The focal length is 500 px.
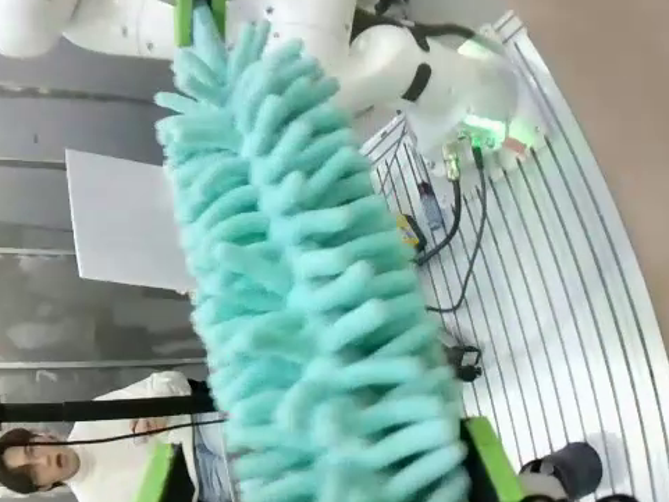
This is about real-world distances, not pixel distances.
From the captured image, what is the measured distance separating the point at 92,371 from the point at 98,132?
163.9cm

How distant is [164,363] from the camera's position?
2576 millimetres

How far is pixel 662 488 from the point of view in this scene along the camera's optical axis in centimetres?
48.1

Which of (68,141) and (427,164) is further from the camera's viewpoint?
(68,141)

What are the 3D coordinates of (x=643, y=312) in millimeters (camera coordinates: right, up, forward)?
(391, -70, 545)

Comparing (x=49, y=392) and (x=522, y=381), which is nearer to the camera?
(x=522, y=381)

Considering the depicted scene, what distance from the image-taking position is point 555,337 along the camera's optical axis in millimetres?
650

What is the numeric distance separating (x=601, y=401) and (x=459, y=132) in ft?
1.42

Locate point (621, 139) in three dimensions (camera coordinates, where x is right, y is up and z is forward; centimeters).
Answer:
(29.3, 11.8, 44.6)

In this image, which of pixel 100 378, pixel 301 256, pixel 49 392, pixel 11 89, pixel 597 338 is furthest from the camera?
pixel 11 89

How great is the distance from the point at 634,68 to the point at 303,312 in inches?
18.76

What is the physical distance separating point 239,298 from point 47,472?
4.945 ft

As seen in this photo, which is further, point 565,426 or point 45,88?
point 45,88

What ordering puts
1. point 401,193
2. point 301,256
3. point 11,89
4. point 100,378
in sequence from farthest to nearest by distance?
point 11,89 → point 100,378 → point 401,193 → point 301,256

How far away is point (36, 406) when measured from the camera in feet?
1.15

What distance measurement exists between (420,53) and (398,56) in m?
0.04

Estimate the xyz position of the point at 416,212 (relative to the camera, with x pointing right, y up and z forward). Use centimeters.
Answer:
(14.7, 7.1, 88.9)

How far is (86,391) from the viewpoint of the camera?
2.29 m

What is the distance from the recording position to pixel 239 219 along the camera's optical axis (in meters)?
0.16

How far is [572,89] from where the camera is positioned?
497 mm

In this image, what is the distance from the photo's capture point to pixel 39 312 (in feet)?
7.66

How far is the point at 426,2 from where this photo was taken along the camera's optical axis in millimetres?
1897

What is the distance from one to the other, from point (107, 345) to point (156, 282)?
6.935 feet
